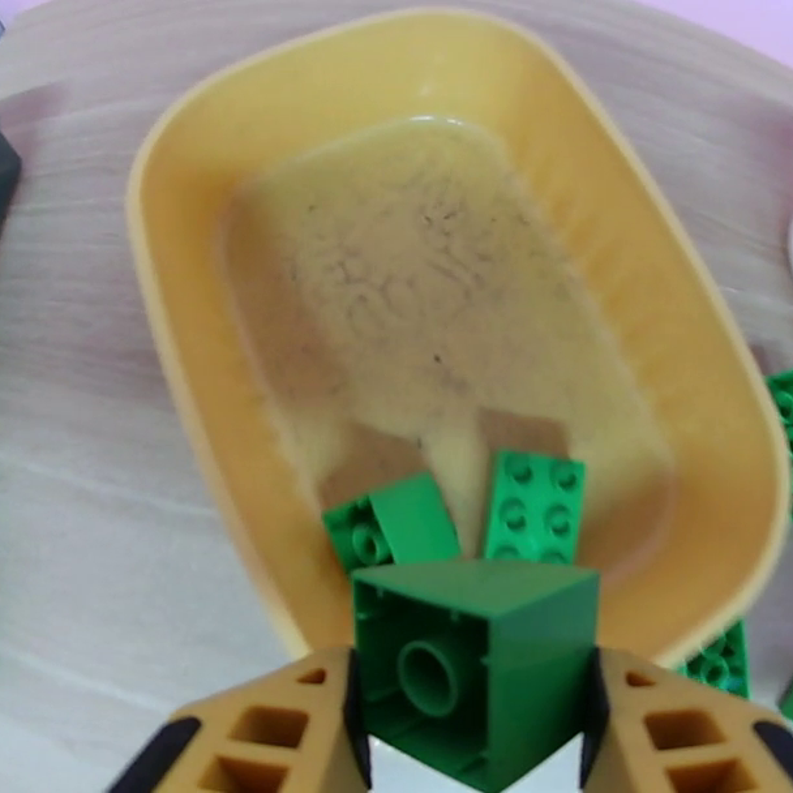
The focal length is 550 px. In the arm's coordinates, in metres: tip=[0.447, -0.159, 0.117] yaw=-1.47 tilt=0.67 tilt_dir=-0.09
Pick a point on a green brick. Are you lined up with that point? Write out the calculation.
Green brick: at (470, 639)
Going straight down, the gripper lands at: (485, 677)
Error right in the image ≈ -0.006 m
Error up in the image ≈ 0.011 m
Image right, in the arm's axes = (cos(yaw), sin(yaw)) = (cos(-1.47), sin(-1.47)) = (0.101, -0.995)
Image up, in the arm's axes = (-sin(yaw), cos(yaw)) = (0.995, 0.101)
Move = error right · image right + error up · image up = -0.006 · (0.101, -0.995) + 0.011 · (0.995, 0.101) = (0.010, 0.007) m
Target = tip + move = (0.447, -0.159) + (0.010, 0.007) = (0.457, -0.152) m
Length of the move = √(0.010² + 0.007²) = 0.012 m
Lined up (within 0.02 m)? 0.012 < 0.02, so yes
